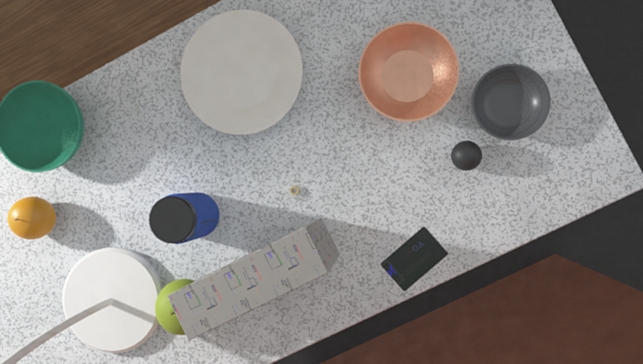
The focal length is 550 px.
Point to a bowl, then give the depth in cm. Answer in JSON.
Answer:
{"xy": [39, 127], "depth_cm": 86.8}

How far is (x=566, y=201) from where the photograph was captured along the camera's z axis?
779 millimetres

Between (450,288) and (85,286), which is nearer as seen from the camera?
(85,286)

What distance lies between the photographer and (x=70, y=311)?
0.848 m

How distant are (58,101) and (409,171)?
1.815ft

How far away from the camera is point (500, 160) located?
31.09 inches

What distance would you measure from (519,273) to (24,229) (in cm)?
124.9

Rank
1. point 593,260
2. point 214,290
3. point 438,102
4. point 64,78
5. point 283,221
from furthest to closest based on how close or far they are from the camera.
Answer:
point 593,260 > point 64,78 > point 283,221 > point 438,102 > point 214,290

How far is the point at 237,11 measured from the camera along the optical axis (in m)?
0.819

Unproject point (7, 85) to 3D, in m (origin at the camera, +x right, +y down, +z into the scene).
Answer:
(-0.766, -0.236, 1.338)

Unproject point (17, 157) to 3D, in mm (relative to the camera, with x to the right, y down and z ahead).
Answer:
(-464, -38, 839)

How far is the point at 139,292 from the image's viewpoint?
835mm

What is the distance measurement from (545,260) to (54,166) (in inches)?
50.48

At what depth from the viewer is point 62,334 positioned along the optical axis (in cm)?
86.8

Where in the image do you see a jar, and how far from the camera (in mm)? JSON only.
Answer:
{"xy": [183, 217], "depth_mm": 730}

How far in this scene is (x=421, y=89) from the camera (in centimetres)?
79.8

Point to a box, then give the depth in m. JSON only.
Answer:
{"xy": [255, 279], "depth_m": 0.662}

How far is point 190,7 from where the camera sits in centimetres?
140.4

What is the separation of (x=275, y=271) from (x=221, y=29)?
0.388 meters

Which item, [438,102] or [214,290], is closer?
[214,290]
